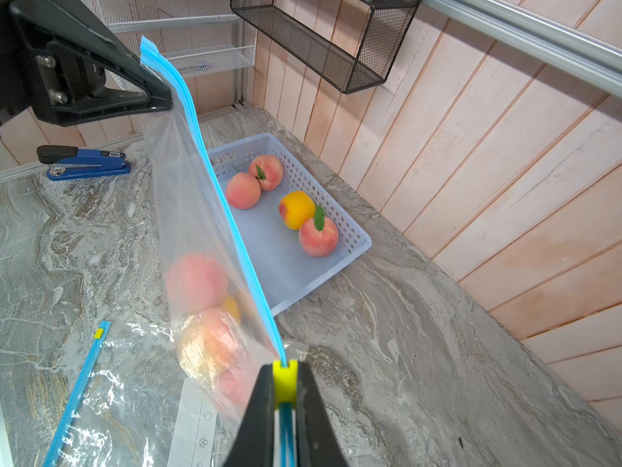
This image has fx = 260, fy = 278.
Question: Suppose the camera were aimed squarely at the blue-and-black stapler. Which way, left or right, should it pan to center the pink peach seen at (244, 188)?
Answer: right

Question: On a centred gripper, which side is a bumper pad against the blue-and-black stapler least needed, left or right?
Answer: right

